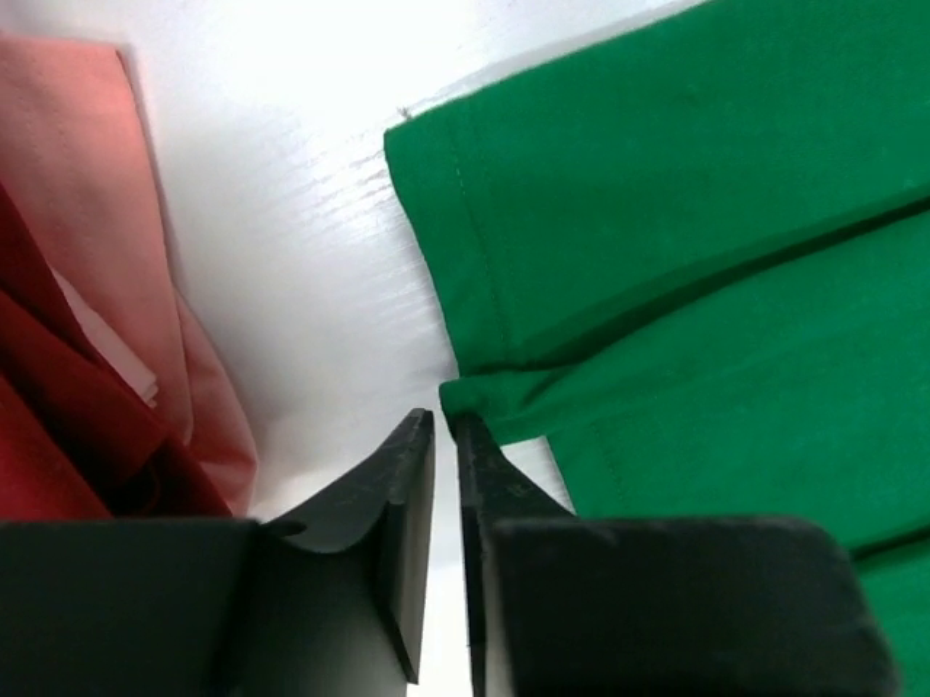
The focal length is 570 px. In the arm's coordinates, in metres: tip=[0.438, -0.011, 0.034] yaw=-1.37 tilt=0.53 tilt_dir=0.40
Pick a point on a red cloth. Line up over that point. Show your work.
Red cloth: pixel (79, 436)
Spot straight below the gripper: (448, 412)
Gap right in the image: about -0.071 m
Gap up in the image: about 0.013 m (as if seen from straight overhead; perspective puts the point's pixel below the landing spot)
Image right, in the arm's axes = (cos(yaw), sin(yaw)) = (cos(-1.37), sin(-1.37)) = (0.199, -0.980)
Image up, in the arm's axes = (-sin(yaw), cos(yaw)) = (0.980, 0.199)
Move = gap right * image right + gap up * image up = -0.071 * (0.199, -0.980) + 0.013 * (0.980, 0.199) = (-0.001, 0.072) m
New position = tip + move = (0.438, -0.011) + (-0.001, 0.072) = (0.437, 0.061) m
Length of the move = sqrt((-0.001)^2 + 0.072^2) = 0.072 m
Already lined up (within 0.02 m)? 0.072 >= 0.02, so no
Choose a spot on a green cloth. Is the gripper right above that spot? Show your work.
Green cloth: pixel (673, 231)
Spot straight below the gripper: (448, 412)
Gap right in the image: about 0.054 m
Gap up in the image: about 0.048 m
Image right, in the arm's axes = (cos(yaw), sin(yaw)) = (cos(-1.37), sin(-1.37)) = (0.199, -0.980)
Image up, in the arm's axes = (-sin(yaw), cos(yaw)) = (0.980, 0.199)
Move = gap right * image right + gap up * image up = 0.054 * (0.199, -0.980) + 0.048 * (0.980, 0.199) = (0.058, -0.043) m
New position = tip + move = (0.438, -0.011) + (0.058, -0.043) = (0.496, -0.054) m
Length of the move = sqrt(0.058^2 + (-0.043)^2) = 0.072 m
Lined up (within 0.02 m)? 0.072 >= 0.02, so no
